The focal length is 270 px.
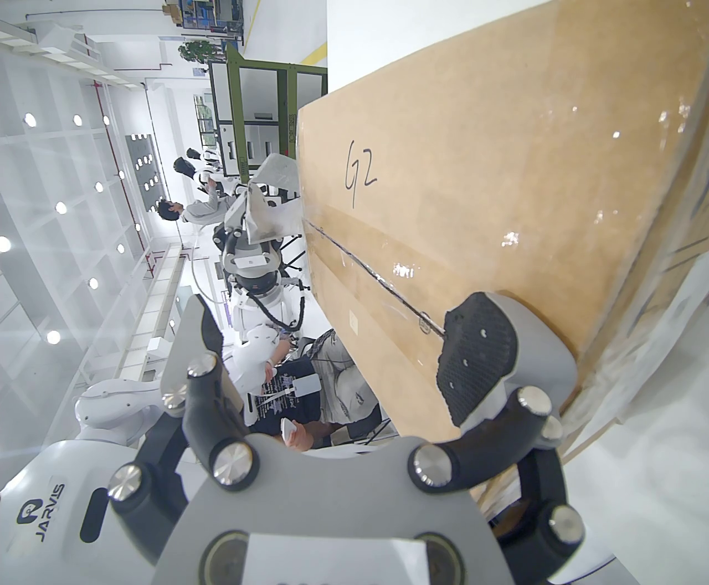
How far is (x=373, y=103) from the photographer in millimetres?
140

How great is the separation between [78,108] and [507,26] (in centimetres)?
755.7

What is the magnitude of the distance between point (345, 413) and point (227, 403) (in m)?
1.088

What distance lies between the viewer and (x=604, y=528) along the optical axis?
0.205 metres

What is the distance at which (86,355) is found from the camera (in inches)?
160.08

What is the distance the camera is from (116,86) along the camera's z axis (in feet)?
16.455

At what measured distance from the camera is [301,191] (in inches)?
12.18

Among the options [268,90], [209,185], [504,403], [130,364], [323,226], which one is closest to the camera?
[504,403]

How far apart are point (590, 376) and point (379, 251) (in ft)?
0.394

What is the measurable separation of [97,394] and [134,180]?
22.791ft

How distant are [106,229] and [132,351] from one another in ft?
8.095

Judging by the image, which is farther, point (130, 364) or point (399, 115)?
point (130, 364)

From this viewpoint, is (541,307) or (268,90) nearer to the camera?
(541,307)

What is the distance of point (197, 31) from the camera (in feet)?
13.981

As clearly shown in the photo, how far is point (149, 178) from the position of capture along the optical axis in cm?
557.2

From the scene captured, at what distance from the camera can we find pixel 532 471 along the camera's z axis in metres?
0.066

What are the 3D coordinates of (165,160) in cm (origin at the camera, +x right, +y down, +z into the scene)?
(-392.1, -261.5, 550.8)

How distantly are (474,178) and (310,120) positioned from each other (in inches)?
7.63

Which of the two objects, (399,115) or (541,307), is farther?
(399,115)

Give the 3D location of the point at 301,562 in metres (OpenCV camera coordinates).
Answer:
(-0.008, 0.047, 0.041)

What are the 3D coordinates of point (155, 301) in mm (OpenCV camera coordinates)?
(-4097, 404, 5502)

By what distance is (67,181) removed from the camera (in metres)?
4.221

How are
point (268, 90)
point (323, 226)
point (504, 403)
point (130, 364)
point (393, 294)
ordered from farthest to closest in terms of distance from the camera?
point (130, 364) → point (268, 90) → point (323, 226) → point (393, 294) → point (504, 403)
